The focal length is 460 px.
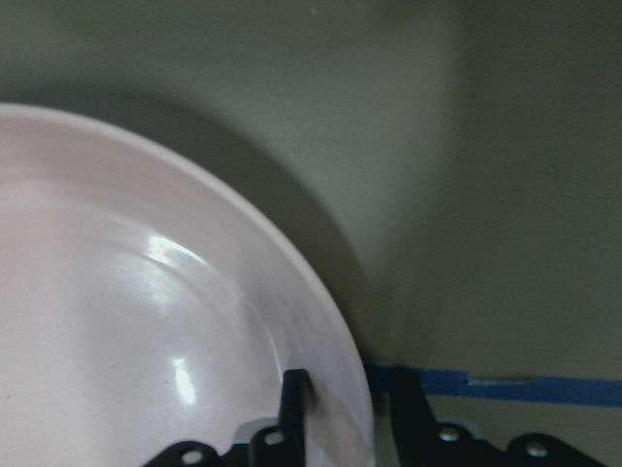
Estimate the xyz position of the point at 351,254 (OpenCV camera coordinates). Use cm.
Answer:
(1.2, 0.8, 16.3)

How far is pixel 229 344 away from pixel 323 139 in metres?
0.09

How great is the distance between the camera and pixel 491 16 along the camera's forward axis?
13.5 centimetres

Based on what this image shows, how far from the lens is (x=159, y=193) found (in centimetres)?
15.4

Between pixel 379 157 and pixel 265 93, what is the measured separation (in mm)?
43

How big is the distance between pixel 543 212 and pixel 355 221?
6.3 centimetres

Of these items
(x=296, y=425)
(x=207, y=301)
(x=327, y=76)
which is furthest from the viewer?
(x=207, y=301)

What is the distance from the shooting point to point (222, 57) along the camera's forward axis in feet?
0.48

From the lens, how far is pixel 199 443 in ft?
0.36

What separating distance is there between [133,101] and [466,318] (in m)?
0.14

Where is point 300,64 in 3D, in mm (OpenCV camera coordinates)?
(-6, -54, 146)

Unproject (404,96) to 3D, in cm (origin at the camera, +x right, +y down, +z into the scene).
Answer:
(2.7, -4.3, 14.5)

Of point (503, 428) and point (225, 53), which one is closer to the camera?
point (225, 53)

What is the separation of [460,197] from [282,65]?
7.3 centimetres

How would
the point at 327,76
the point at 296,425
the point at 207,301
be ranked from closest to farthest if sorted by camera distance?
the point at 296,425 → the point at 327,76 → the point at 207,301

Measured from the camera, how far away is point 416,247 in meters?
0.16

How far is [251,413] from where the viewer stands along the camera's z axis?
176 mm

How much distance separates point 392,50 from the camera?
0.464 feet

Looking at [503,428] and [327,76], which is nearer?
[327,76]

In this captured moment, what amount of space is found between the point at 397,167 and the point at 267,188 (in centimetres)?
4.5

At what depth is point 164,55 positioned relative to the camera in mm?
149

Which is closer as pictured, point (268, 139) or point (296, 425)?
point (296, 425)

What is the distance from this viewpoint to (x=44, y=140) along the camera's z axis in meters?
0.14
